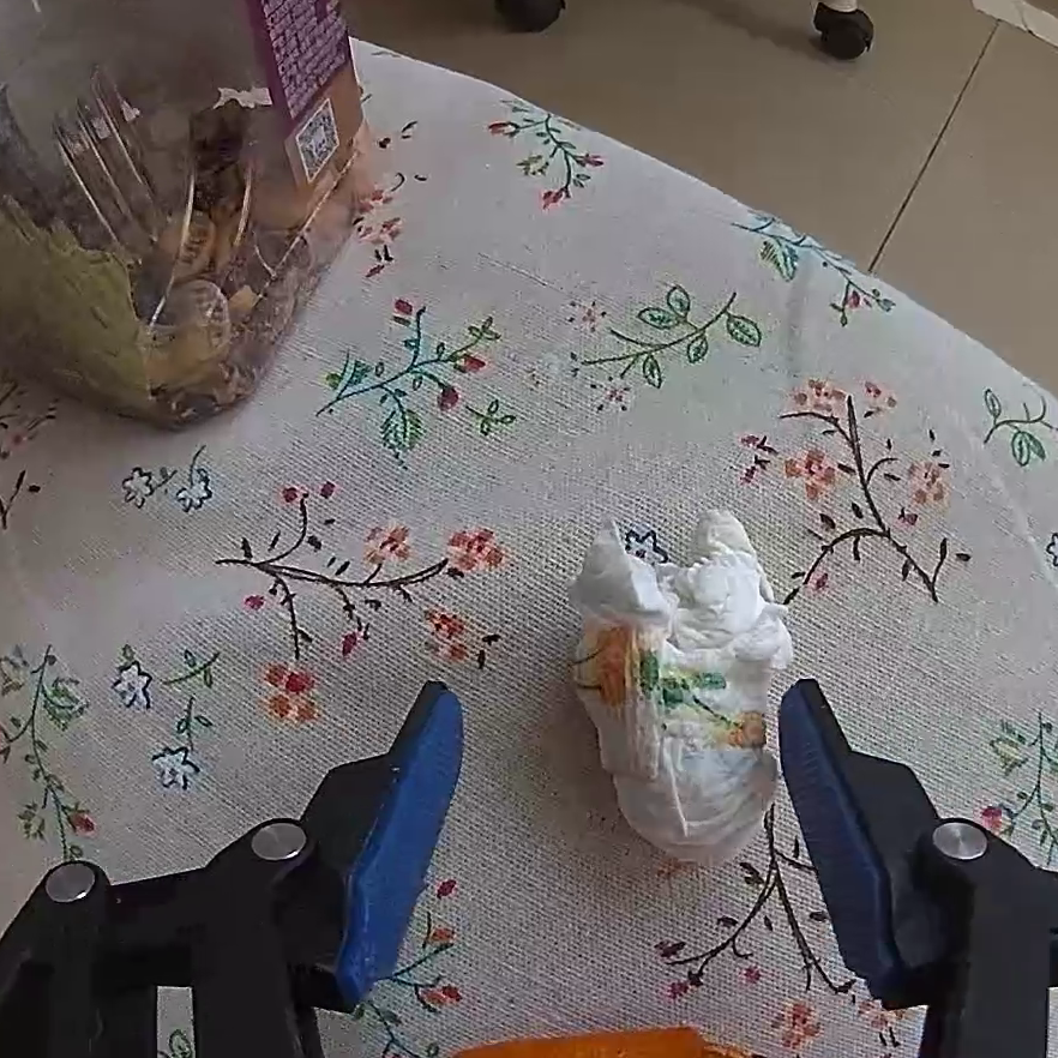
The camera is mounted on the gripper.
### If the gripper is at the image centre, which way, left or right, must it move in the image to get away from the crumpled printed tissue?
left

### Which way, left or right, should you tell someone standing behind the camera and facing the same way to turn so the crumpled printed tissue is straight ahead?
right

